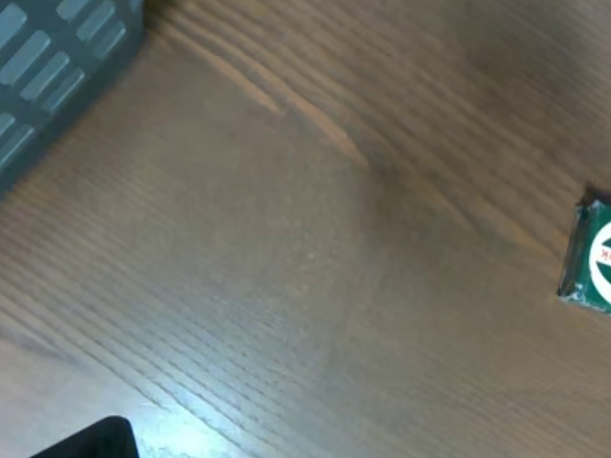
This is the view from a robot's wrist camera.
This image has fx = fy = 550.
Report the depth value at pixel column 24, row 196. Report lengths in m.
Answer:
roughly 0.343 metres
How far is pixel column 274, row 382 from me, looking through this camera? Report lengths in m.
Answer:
roughly 0.326 metres
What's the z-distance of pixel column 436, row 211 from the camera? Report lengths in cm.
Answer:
roughly 33.7 centimetres
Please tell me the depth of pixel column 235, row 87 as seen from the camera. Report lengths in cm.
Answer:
roughly 35.0 centimetres
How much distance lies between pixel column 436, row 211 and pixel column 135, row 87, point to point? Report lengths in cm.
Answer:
roughly 19.4 centimetres
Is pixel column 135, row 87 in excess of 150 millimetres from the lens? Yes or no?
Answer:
yes
